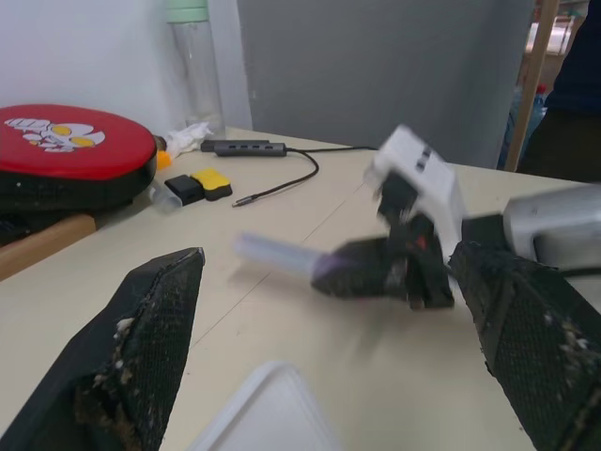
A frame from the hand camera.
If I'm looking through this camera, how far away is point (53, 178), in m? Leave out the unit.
0.381
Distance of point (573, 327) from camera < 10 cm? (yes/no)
yes
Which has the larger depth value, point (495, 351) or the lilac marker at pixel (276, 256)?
lilac marker at pixel (276, 256)
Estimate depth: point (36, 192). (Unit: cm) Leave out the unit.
37.5
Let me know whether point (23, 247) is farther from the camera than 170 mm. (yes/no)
yes
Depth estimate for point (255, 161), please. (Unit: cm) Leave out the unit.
61.1
